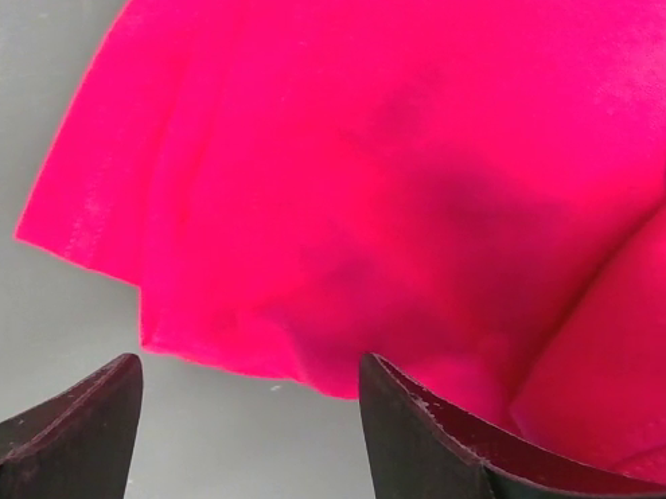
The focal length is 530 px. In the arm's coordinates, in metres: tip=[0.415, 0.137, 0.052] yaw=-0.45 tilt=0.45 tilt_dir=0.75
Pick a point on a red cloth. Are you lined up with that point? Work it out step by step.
Red cloth: at (333, 164)
Where the gripper would land: (239, 331)
Offset right in the image ~ 0.028 m
Offset up in the image ~ 0.051 m
Image right, in the arm's axes = (cos(yaw), sin(yaw)) = (cos(-0.45), sin(-0.45)) = (0.900, -0.435)
Image up, in the arm's axes = (-sin(yaw), cos(yaw)) = (0.435, 0.900)
Move = offset right * image right + offset up * image up = 0.028 * (0.900, -0.435) + 0.051 * (0.435, 0.900) = (0.047, 0.034) m
Target = tip + move = (0.415, 0.137) + (0.047, 0.034) = (0.462, 0.171) m
Length of the move = sqrt(0.047**2 + 0.034**2) = 0.058 m
Lined up (within 0.02 m)? 0.058 >= 0.02, so no
